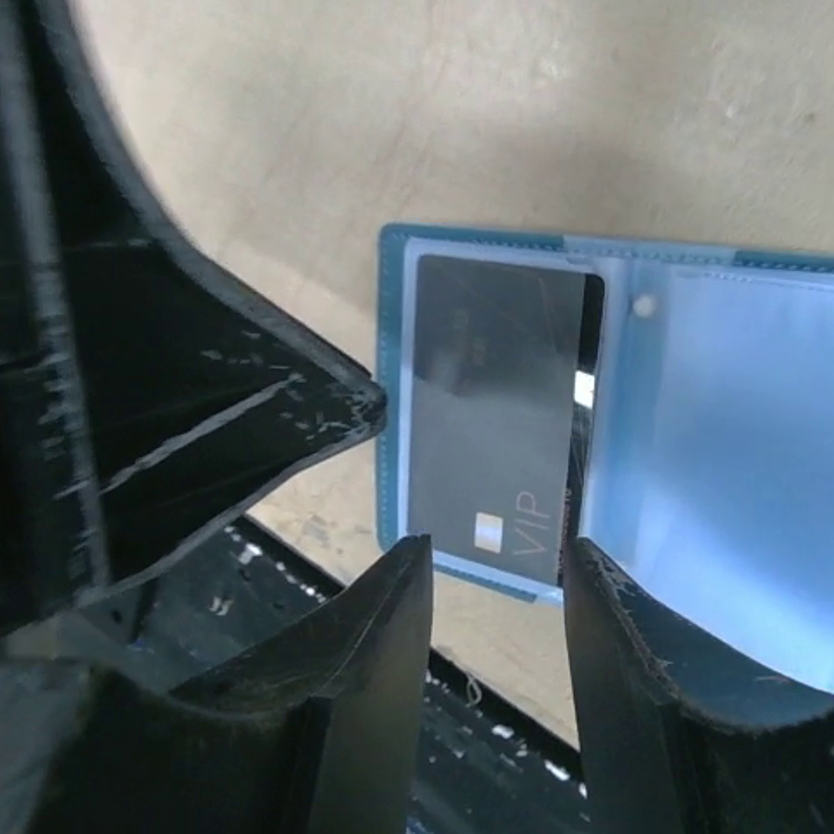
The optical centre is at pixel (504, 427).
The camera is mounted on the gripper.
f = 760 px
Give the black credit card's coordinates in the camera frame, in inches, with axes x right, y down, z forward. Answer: (0.0, -1.1, 7.7)
